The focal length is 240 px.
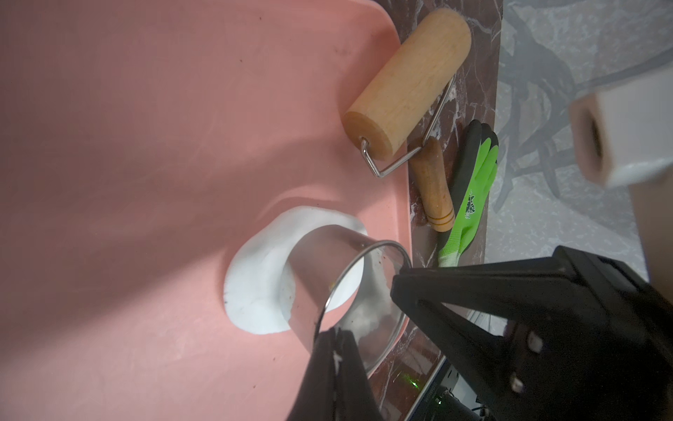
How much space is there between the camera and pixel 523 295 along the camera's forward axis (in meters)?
0.097

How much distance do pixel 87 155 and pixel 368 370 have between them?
152 mm

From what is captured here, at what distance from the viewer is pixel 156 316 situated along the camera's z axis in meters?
0.104

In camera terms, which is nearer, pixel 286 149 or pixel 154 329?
pixel 154 329

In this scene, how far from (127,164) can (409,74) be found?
14.8 cm

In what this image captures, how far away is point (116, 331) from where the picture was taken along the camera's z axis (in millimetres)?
95

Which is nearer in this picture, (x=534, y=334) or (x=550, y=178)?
(x=534, y=334)

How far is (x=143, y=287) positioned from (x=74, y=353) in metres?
0.028

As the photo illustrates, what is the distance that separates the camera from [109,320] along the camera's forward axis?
93 mm

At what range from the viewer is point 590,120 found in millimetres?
84

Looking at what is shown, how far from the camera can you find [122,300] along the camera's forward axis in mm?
95

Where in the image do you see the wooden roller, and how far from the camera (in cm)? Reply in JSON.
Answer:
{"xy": [407, 84], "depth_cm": 14.1}

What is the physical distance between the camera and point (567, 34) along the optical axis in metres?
0.365

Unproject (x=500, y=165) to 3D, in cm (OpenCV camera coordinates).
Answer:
(33.6, -8.3, 47.8)

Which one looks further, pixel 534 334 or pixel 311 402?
pixel 534 334

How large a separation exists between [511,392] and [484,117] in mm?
372

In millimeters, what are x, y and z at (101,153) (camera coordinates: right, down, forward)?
(-84, -19, 85)

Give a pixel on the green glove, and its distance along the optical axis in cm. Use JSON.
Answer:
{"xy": [473, 196], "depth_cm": 33.2}

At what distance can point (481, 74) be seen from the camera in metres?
0.333
